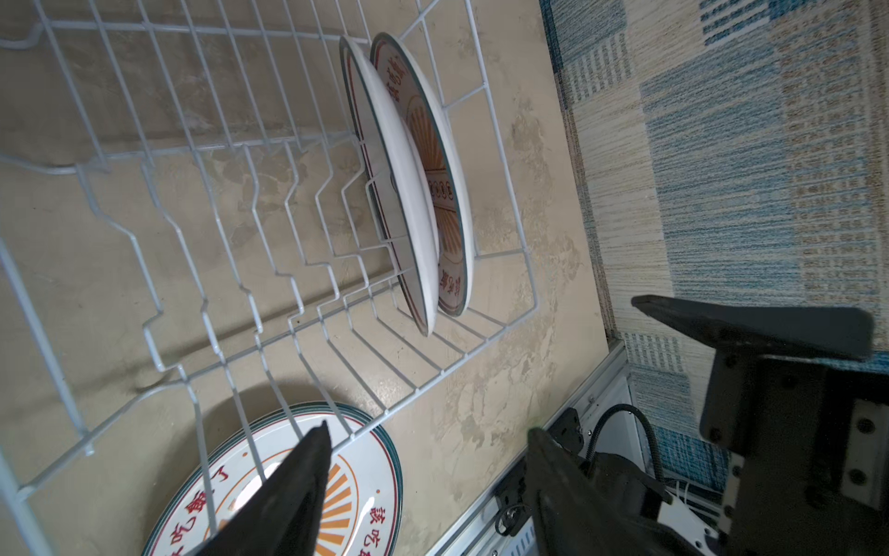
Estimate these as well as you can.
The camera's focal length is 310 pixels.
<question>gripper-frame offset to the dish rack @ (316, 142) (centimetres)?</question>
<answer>Move 10.1 cm to the left, 5.6 cm up and 25.6 cm forward.</answer>
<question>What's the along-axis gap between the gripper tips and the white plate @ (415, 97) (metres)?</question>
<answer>0.129 m forward.</answer>
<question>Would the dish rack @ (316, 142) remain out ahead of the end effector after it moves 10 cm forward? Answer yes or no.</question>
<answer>yes</answer>
